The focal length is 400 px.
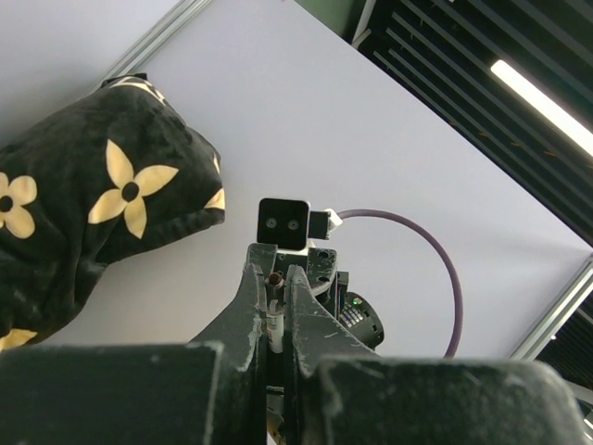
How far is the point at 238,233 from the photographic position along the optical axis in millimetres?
835

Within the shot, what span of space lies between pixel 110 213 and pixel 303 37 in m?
0.565

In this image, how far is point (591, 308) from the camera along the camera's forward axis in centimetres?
303.1

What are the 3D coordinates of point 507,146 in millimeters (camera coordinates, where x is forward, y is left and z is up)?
(2541, -1308, 471)

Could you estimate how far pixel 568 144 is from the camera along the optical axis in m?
2.191

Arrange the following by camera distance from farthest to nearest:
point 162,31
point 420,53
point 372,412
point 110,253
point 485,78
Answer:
point 420,53, point 485,78, point 162,31, point 110,253, point 372,412

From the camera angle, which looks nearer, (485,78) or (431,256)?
(431,256)

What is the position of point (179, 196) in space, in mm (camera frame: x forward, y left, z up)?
(691, 206, 46)

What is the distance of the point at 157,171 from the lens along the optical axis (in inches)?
26.38

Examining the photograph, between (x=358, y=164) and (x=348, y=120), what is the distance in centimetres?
9.9

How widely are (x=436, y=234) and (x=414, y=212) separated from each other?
6.3 centimetres

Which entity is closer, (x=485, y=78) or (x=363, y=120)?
(x=363, y=120)

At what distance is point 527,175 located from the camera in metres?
2.596

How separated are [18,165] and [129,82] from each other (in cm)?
25.4

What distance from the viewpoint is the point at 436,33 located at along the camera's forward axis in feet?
7.459

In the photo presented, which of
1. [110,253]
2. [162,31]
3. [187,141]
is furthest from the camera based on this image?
[162,31]

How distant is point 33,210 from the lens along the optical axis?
0.594m

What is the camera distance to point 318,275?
0.889 feet

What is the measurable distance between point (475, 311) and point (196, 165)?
2.043 ft

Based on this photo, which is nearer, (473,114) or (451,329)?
(451,329)

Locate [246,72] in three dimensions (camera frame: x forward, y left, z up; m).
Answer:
(0.874, 0.110, 0.329)

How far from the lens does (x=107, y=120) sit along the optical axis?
0.663 metres

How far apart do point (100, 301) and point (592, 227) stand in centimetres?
279.7
